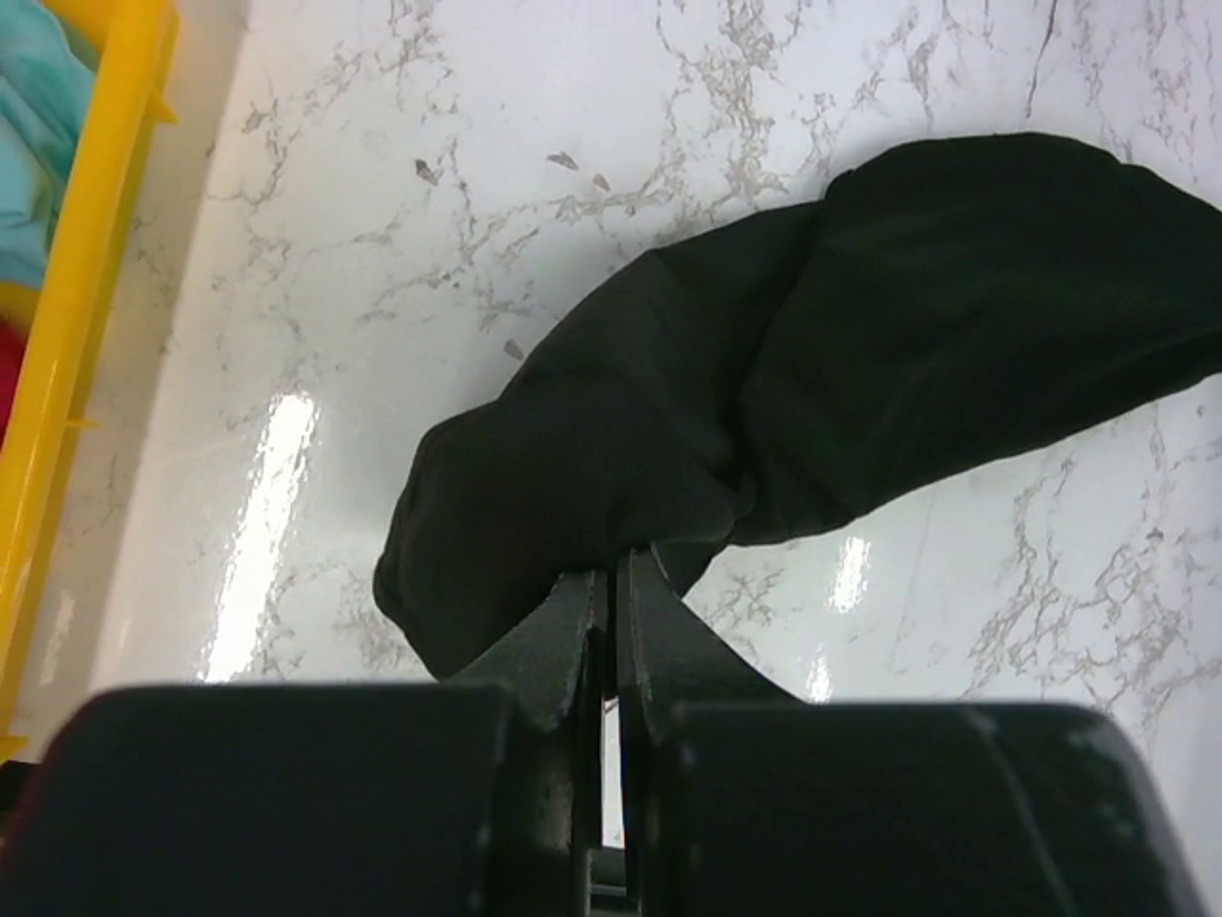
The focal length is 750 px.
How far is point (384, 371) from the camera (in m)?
0.327
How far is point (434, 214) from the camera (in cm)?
33.1
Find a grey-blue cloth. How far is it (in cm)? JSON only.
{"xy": [44, 77], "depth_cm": 27.0}
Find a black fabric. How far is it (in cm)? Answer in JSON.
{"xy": [978, 297], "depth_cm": 38.3}
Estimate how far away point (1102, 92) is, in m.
0.429
